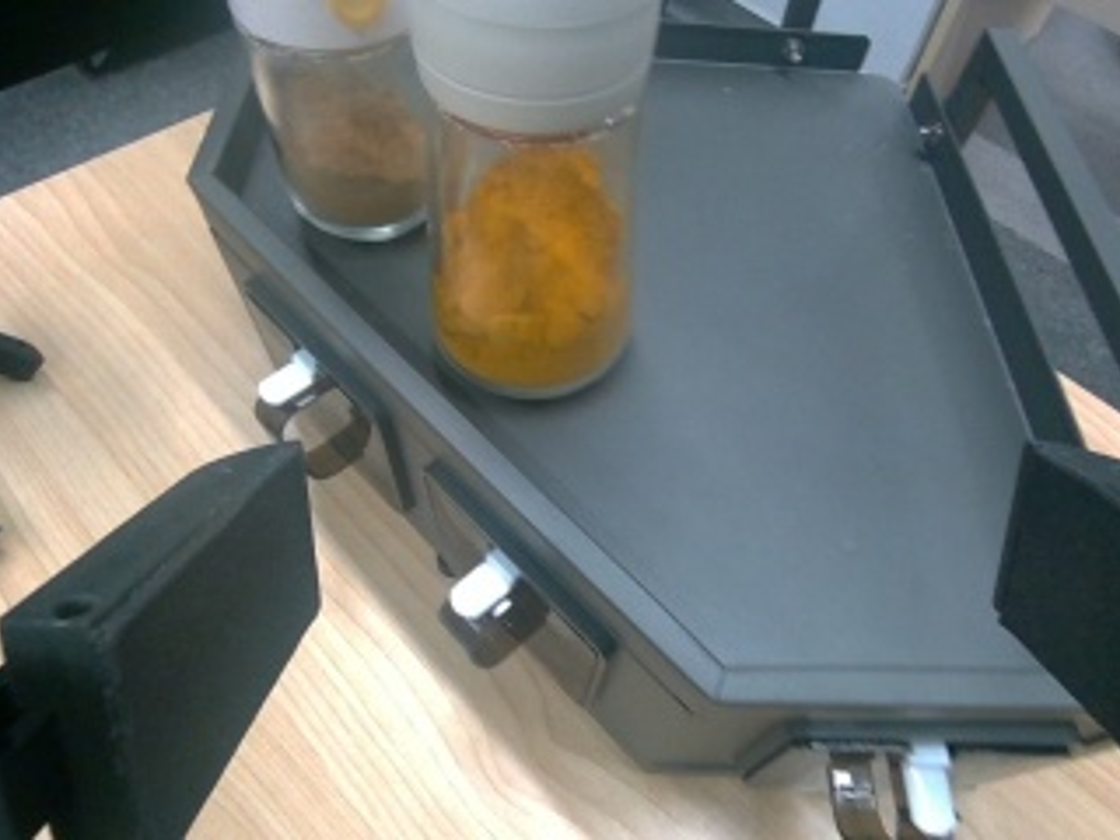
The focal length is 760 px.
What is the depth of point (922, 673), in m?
0.182
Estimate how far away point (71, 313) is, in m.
0.388
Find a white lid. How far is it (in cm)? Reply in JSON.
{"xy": [533, 64], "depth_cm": 14.5}
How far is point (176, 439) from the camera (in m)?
0.351
